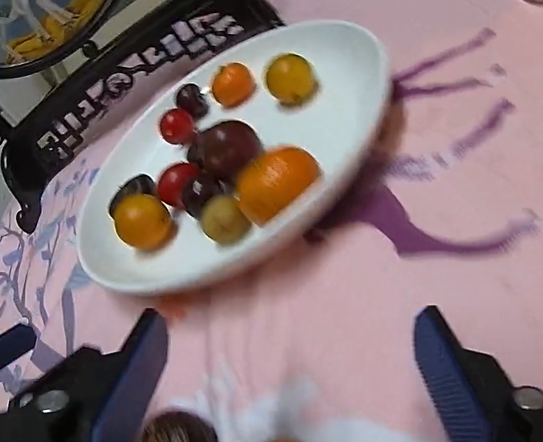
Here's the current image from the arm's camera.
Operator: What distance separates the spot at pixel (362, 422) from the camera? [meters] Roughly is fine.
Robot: Around 0.15 meters.
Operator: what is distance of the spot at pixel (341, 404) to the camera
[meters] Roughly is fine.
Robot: Around 0.16 meters.
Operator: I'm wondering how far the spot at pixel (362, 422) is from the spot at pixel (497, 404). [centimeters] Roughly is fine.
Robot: Around 9 centimeters.
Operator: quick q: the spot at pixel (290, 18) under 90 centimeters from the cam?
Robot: Yes.
